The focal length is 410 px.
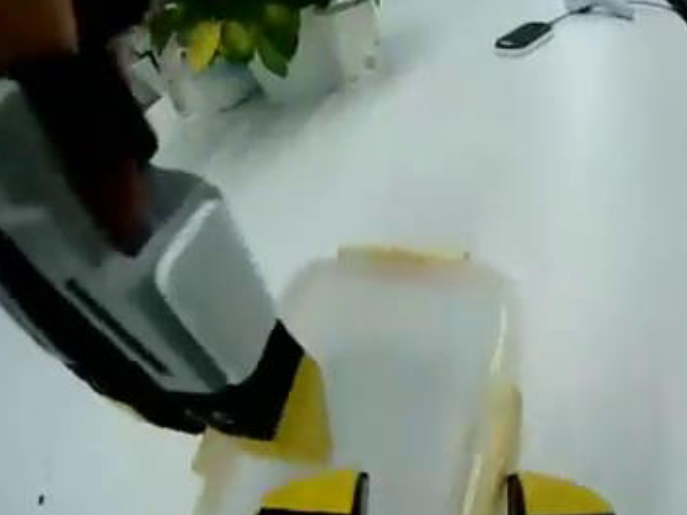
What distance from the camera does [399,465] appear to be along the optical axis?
0.19m

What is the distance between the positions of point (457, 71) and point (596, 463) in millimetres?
460

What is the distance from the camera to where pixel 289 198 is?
38.5 cm

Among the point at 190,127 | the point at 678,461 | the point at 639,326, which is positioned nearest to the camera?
the point at 678,461

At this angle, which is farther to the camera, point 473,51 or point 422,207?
point 473,51

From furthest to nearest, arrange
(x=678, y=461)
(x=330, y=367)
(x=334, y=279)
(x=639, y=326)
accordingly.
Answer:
(x=334, y=279)
(x=330, y=367)
(x=639, y=326)
(x=678, y=461)

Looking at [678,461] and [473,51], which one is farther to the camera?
[473,51]

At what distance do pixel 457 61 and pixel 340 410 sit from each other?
458 millimetres

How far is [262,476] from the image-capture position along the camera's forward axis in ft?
0.69

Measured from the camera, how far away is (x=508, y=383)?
19.6cm

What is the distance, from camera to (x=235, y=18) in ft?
1.29

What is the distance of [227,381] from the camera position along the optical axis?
0.08 metres

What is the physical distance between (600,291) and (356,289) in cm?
15.8

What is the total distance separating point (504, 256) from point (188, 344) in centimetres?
22.6

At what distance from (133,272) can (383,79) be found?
1.705ft

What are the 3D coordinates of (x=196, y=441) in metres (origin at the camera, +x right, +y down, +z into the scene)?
(-0.104, 0.118, 0.244)

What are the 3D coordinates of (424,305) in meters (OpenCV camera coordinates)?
(0.050, 0.030, 0.250)

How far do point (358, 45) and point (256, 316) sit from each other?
479mm

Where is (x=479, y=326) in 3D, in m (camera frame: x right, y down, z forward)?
(0.077, 0.040, 0.226)

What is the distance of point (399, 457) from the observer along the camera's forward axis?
19.2 centimetres

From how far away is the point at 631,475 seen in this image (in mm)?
138

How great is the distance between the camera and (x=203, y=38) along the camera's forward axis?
1.279ft

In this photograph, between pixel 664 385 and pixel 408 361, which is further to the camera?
pixel 408 361
